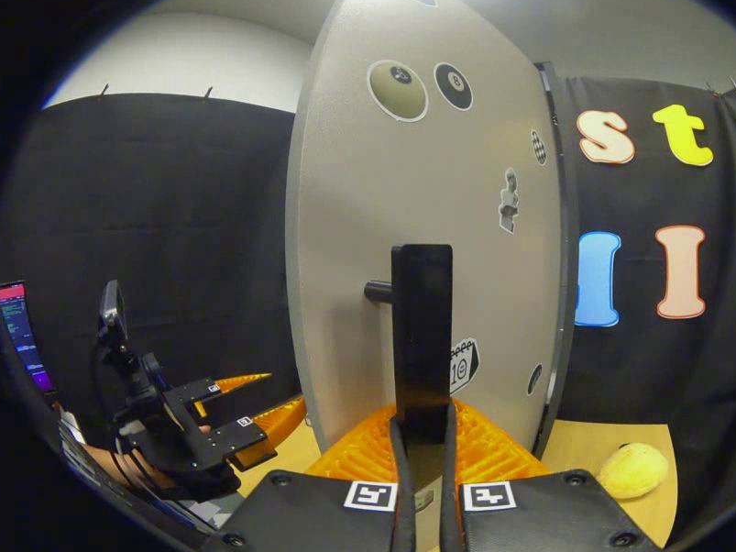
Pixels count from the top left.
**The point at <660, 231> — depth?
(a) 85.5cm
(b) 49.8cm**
(b)

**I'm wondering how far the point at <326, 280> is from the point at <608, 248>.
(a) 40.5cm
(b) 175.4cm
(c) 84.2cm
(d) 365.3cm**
(c)

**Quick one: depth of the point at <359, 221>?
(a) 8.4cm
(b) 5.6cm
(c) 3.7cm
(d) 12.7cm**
(d)

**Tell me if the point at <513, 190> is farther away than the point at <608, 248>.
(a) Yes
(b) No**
(b)

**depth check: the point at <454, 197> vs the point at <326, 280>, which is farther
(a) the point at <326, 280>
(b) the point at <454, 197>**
(b)

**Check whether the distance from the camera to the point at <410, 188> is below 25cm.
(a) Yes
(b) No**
(a)

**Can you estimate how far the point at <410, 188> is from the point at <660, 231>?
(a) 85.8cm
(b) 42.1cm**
(a)

